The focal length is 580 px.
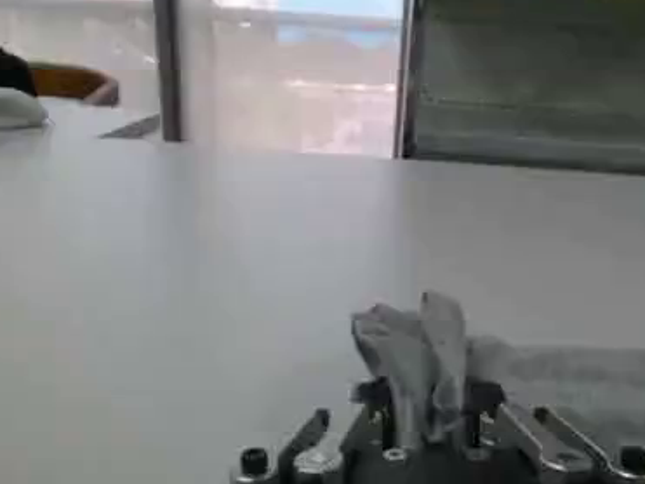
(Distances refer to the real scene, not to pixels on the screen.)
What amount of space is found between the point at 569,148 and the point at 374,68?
2.590 feet

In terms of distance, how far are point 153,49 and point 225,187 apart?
1.496 m

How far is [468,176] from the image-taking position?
22.09 inches

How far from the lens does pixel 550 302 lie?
302 millimetres

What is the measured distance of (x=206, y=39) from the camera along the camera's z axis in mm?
1785

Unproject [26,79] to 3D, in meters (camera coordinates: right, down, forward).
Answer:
(-0.800, -0.443, 1.679)

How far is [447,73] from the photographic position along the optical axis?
1475 mm

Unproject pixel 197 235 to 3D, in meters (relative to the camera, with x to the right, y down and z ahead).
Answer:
(-0.079, -0.004, 0.382)

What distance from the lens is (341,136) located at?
1808 mm

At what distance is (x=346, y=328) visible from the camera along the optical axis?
27.3cm

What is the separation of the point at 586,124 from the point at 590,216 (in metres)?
0.950

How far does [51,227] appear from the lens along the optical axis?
391 millimetres

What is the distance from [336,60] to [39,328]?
5.214ft

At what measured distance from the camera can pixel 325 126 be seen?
1.807 m

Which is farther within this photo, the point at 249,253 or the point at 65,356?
the point at 249,253

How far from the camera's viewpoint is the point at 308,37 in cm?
173.0

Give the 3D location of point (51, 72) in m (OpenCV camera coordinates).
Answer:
(-0.753, -0.475, 1.718)

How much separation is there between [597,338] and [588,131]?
1090 mm

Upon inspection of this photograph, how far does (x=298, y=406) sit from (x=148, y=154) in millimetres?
429

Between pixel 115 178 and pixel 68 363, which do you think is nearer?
pixel 68 363

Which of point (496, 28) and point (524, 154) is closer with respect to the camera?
point (524, 154)

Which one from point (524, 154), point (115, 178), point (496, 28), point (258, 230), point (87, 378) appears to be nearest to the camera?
point (87, 378)

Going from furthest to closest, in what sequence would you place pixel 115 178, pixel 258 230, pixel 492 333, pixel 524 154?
pixel 524 154 > pixel 115 178 > pixel 258 230 > pixel 492 333
